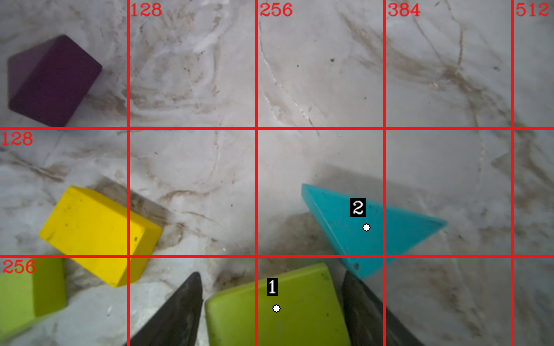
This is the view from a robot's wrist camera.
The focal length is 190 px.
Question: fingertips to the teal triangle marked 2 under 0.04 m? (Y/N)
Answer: N

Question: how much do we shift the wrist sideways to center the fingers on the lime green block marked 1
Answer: 0.001 m right

